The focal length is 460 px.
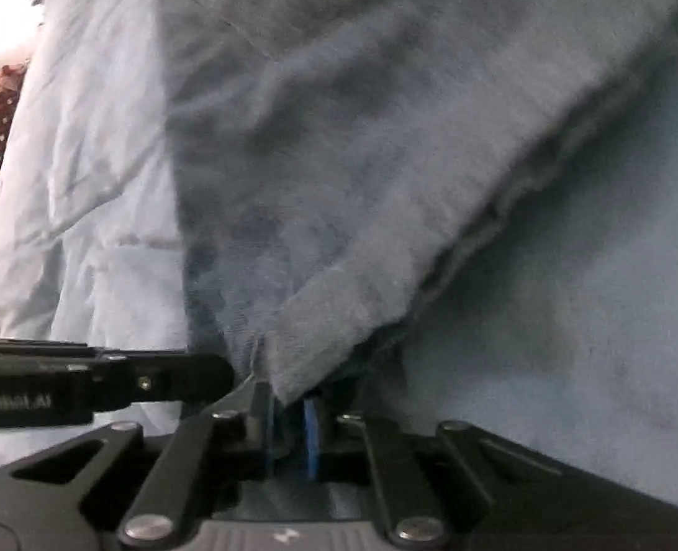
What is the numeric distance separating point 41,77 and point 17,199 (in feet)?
0.891

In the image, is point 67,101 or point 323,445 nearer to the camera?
point 323,445

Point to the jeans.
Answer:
(366, 134)

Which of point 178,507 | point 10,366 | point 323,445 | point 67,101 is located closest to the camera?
point 178,507

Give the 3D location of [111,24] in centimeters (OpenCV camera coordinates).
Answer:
(-24.3, -28.2, 40.8)

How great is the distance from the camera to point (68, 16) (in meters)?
0.590

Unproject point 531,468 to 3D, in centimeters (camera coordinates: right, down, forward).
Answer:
(3.3, 3.1, 6.7)

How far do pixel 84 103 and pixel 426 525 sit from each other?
46.5 centimetres

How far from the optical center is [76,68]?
45.3 centimetres

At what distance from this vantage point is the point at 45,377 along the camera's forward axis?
12.0 cm

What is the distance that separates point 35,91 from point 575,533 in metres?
0.800

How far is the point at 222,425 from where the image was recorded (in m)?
0.087

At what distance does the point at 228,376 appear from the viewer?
0.152 m

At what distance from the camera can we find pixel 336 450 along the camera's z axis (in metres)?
0.083

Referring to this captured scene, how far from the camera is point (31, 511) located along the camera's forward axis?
46 millimetres

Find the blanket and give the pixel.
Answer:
(614,339)

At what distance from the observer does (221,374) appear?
151 millimetres

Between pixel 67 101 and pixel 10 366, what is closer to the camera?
pixel 10 366

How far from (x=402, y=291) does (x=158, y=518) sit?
0.094 m
